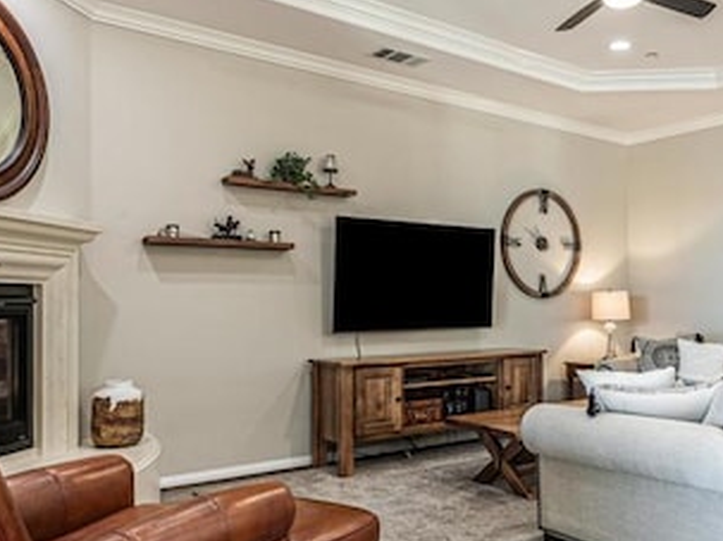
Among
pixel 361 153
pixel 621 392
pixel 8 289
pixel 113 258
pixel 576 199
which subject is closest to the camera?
pixel 621 392

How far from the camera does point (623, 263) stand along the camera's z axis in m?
6.94

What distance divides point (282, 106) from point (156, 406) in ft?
6.98

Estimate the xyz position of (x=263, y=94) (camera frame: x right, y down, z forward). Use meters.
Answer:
(-0.60, -1.16, 5.13)

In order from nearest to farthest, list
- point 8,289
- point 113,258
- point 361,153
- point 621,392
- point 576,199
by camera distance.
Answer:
point 621,392
point 8,289
point 113,258
point 361,153
point 576,199

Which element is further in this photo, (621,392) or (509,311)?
(509,311)

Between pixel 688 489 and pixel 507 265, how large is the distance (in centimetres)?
374

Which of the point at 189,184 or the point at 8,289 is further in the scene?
the point at 189,184

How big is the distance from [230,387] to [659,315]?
13.2ft

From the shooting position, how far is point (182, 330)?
15.7 feet

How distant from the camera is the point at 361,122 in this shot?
5.49 meters

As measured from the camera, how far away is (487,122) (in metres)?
6.10

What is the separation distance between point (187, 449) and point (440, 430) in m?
1.73

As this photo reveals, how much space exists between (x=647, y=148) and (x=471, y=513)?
14.6 ft

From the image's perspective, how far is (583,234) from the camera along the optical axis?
21.8ft

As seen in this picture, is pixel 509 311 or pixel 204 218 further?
pixel 509 311

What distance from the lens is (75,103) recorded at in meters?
4.45

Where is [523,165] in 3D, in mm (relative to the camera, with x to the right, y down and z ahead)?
(1439, -920, 6292)

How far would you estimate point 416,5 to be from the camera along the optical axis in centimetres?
463

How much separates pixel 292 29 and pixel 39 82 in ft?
4.79

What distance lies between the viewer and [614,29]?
4.76 meters

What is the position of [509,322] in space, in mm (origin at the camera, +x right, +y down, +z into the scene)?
(1292, 456, 6159)

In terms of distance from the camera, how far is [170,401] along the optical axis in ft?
15.5
